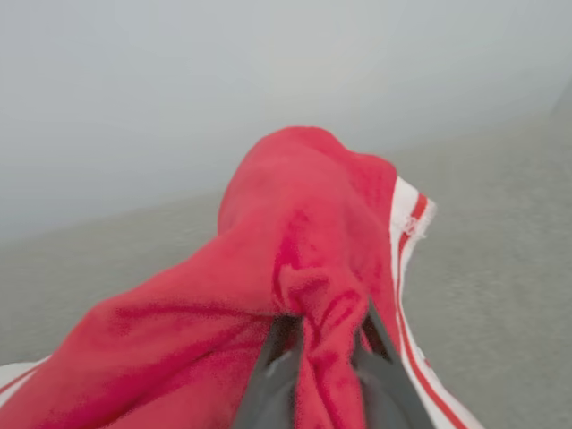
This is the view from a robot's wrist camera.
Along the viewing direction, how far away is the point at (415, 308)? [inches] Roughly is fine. ~11 in
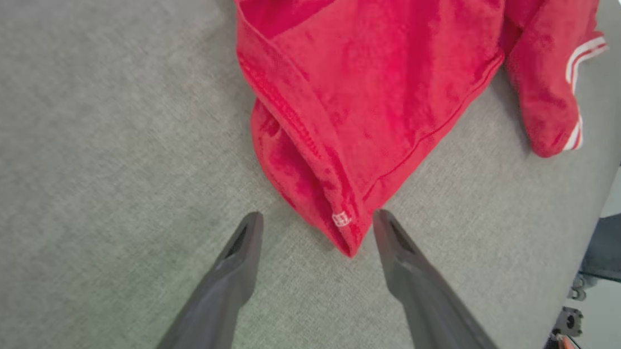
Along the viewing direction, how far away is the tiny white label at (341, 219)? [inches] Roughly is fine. ~5 in
